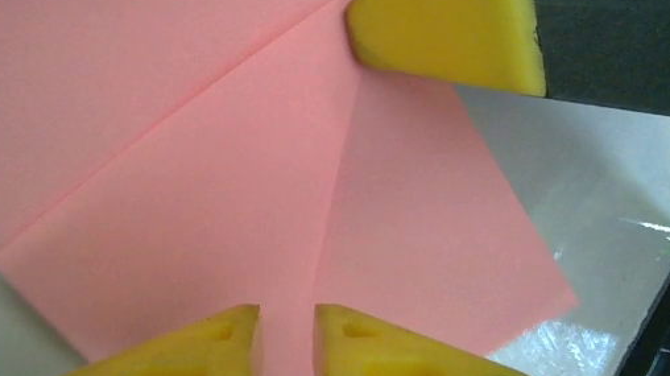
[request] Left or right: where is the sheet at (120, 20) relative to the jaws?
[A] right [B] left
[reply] B
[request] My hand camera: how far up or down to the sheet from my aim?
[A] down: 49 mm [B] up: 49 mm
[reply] B
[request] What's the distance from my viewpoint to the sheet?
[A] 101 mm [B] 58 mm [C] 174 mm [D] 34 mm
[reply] A
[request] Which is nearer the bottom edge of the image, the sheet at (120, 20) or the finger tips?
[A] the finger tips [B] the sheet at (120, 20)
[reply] A
